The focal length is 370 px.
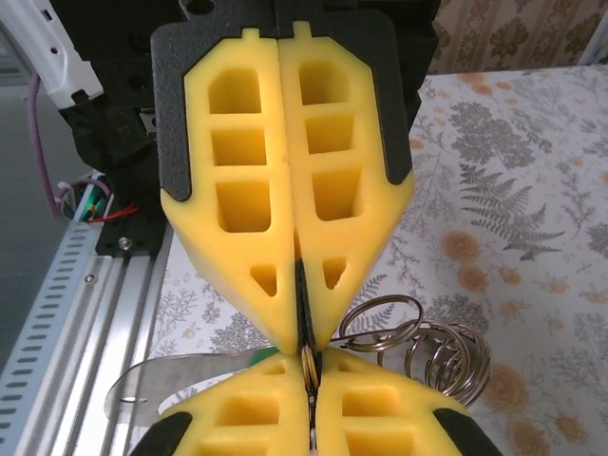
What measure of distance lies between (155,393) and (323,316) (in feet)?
1.010

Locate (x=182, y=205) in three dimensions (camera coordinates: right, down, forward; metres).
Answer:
(-0.024, -0.004, 0.072)

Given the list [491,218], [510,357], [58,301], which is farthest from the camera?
[491,218]

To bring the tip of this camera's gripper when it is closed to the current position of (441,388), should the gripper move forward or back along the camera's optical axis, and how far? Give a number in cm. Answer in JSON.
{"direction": "forward", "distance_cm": 19.1}

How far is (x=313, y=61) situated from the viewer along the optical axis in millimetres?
79

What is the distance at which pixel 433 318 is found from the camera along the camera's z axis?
35.2cm

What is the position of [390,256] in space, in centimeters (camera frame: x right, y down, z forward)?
(9.0, 3.1, 39.8)

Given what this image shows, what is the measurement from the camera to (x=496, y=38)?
0.667 meters

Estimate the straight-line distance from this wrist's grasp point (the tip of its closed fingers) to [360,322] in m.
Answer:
0.270

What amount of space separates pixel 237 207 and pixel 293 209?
13 mm

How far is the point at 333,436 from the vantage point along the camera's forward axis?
5.7 centimetres

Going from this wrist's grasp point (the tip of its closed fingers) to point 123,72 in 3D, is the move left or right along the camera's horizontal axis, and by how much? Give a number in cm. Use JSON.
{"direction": "left", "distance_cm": 5.3}

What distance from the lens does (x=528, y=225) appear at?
41.8 cm

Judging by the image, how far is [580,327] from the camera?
0.341 m

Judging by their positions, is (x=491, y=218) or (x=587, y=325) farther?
(x=491, y=218)

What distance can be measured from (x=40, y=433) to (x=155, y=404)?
93 millimetres

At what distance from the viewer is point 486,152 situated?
1.637 ft

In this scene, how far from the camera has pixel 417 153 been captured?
1.651 feet

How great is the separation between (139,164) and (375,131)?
39.4 cm

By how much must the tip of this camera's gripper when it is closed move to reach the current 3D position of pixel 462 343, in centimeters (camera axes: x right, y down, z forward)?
(12.0, 5.5, 19.5)

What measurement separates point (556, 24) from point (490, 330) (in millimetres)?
618

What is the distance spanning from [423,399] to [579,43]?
87.0 cm

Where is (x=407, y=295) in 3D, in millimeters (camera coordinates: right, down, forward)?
(99, 67, 365)

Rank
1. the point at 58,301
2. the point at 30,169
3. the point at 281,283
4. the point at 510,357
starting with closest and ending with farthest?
the point at 281,283, the point at 510,357, the point at 58,301, the point at 30,169

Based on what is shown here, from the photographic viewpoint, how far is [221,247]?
7.1cm

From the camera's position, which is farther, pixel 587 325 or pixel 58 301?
pixel 58 301
